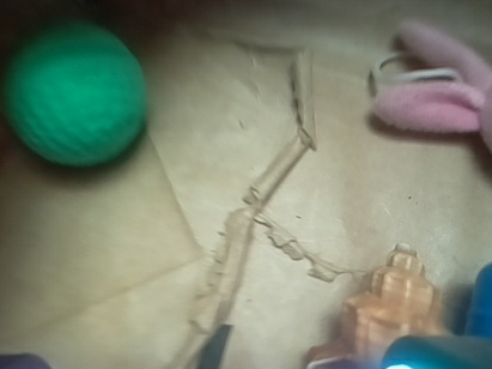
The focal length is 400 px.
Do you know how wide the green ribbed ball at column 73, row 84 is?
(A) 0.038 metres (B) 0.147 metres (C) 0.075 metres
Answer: (A)
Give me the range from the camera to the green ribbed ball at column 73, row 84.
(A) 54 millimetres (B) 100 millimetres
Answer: (B)
